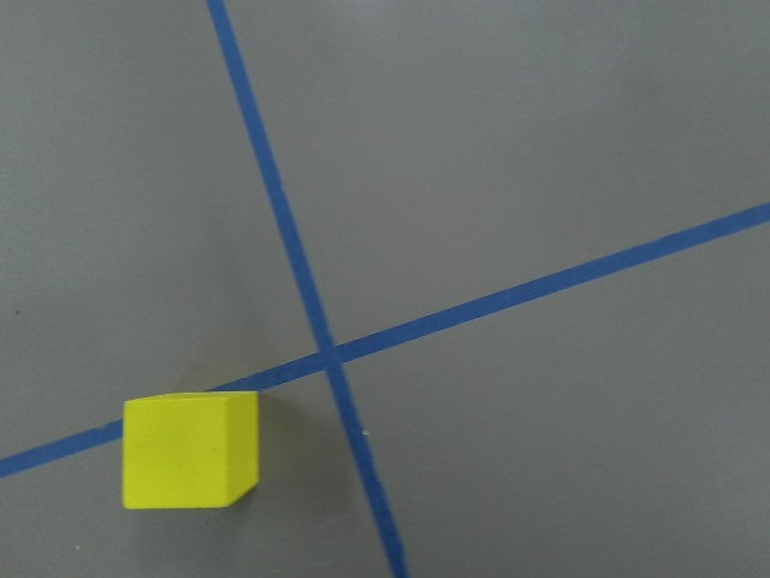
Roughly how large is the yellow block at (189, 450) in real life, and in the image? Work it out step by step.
Physical size ~ 7.0 cm
Edge pixels: (123, 451), (258, 449)
Size in the image = sqrt((258 - 123)**2 + (451 - 449)**2) = 135 px
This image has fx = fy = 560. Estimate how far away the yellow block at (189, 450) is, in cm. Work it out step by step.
Distance = focal length * physical size / size in the image = 560 * 7.0 / 135 = 29.0 cm
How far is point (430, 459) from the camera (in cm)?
31.6
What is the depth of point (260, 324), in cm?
32.8
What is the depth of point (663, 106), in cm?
32.8
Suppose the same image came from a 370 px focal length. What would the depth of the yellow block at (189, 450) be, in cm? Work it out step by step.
Distance = focal length * physical size / size in the image = 370 * 7.0 / 135 = 19.2 cm
